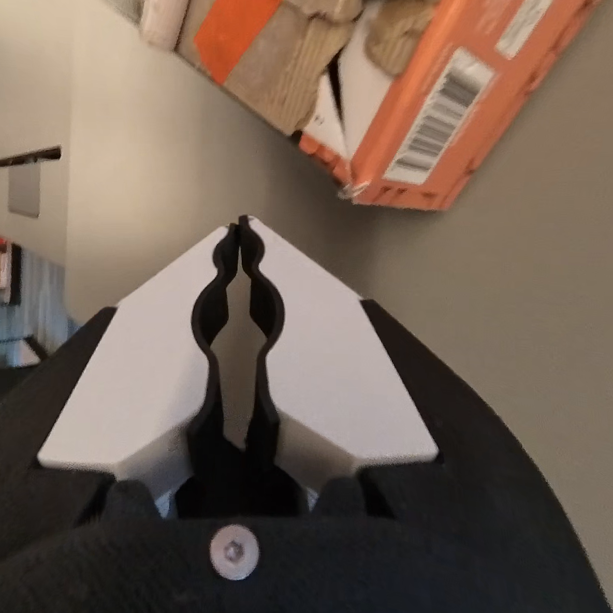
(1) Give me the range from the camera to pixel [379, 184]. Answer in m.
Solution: Approx. 0.119 metres.
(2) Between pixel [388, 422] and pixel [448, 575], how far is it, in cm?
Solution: Approx. 2.3 centimetres.
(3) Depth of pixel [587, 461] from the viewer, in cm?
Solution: Approx. 14.1 centimetres.
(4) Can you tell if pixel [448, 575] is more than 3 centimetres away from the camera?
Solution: Yes.
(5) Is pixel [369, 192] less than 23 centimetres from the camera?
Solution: Yes.
